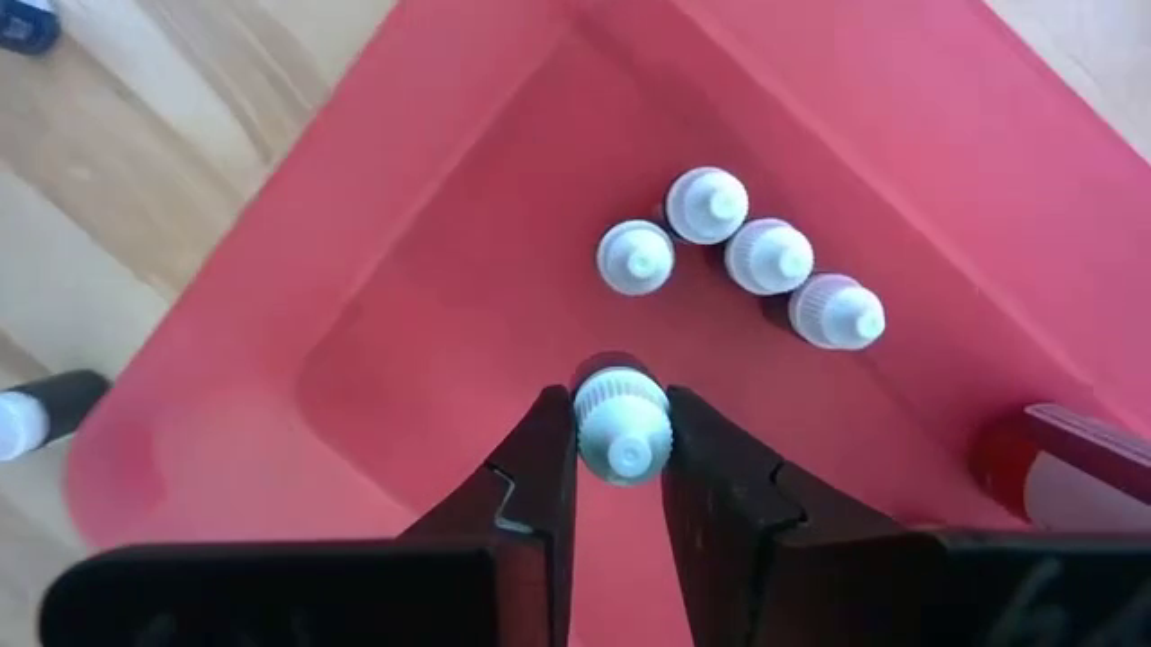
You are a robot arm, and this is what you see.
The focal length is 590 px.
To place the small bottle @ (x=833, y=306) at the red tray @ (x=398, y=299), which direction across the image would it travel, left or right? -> left
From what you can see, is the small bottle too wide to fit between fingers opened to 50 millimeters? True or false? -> false
